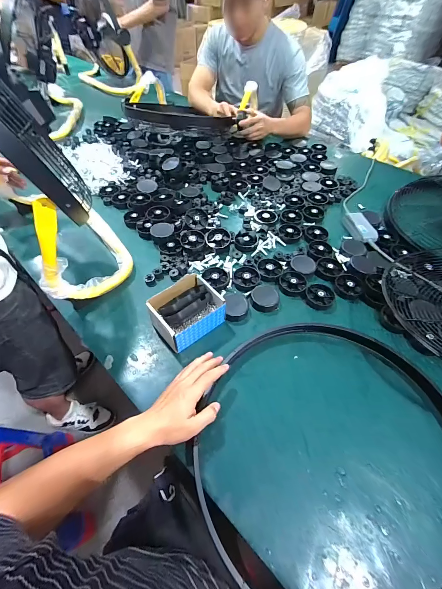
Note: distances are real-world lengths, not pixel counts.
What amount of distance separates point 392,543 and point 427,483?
0.109 m

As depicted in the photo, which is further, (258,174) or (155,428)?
(258,174)

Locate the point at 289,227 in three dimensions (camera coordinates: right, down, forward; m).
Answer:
(0.200, -0.195, 0.776)

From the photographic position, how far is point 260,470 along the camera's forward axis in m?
0.427

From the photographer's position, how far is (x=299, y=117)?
116.2 centimetres

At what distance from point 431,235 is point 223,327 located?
60.6 centimetres

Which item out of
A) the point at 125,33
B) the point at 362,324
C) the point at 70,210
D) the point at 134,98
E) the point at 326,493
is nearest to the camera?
the point at 326,493

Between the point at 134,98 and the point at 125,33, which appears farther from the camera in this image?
the point at 125,33

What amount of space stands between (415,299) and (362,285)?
0.108 m

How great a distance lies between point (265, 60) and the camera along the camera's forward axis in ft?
3.630

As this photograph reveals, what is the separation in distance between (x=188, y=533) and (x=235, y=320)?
380mm

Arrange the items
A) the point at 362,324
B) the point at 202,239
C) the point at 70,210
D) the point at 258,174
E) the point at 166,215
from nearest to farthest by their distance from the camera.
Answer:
the point at 70,210 → the point at 362,324 → the point at 202,239 → the point at 166,215 → the point at 258,174

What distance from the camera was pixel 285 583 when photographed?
0.341 meters

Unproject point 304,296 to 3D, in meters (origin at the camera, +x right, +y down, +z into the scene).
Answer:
(0.199, 0.004, 0.637)

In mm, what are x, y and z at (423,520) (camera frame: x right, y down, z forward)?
(289, 323, 381)

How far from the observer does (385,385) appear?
0.512 metres

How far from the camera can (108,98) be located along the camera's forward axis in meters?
1.458

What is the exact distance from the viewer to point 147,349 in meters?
0.552

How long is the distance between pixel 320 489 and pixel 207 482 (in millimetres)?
175

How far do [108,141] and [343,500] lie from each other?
1352mm

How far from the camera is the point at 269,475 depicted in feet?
1.386

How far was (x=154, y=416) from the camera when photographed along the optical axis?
410mm

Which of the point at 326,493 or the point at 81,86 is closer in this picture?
the point at 326,493
